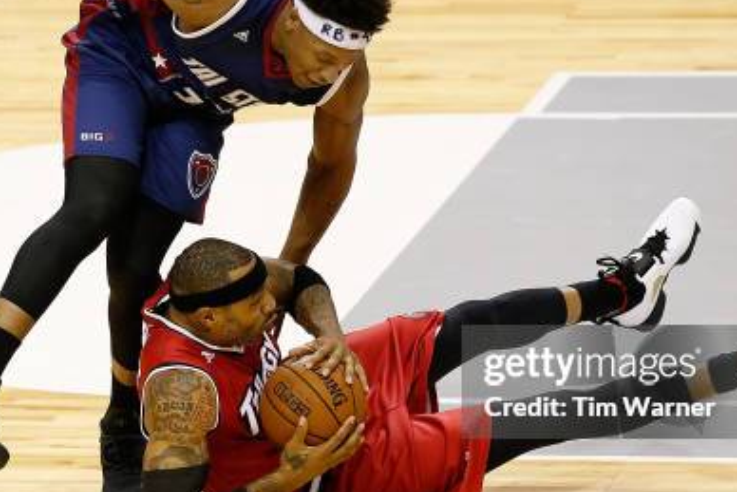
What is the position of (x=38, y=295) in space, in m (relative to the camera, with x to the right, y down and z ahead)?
(-0.86, 0.13, 12.45)

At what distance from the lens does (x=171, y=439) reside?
39.5 feet

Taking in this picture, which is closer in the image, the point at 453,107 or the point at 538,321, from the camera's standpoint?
the point at 538,321

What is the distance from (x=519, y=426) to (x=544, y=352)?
1.86 m

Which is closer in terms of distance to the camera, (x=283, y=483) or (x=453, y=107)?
(x=283, y=483)

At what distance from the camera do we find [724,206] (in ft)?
61.3

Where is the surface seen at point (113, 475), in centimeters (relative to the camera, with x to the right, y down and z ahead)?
(-71, 64, 1328)

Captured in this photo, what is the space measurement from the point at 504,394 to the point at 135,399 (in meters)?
1.33

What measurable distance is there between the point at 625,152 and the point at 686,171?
0.73m

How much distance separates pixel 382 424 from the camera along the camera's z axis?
12.8m

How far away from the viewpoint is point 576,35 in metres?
24.7

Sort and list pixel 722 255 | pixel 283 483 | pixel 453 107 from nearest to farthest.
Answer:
pixel 283 483, pixel 722 255, pixel 453 107

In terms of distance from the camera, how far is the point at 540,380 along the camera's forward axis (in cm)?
1465

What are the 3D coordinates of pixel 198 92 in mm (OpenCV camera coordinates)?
(-470, -425, 13206)

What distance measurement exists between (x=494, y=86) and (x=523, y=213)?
4054 mm

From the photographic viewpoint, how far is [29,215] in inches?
757

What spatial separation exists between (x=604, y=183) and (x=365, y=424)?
675 cm

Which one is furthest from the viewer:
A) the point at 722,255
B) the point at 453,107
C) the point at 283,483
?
the point at 453,107

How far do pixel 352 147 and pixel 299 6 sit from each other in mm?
1494

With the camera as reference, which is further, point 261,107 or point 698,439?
point 261,107

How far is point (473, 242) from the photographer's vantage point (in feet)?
59.3

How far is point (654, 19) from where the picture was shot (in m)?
25.2

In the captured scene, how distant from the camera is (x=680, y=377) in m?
13.7
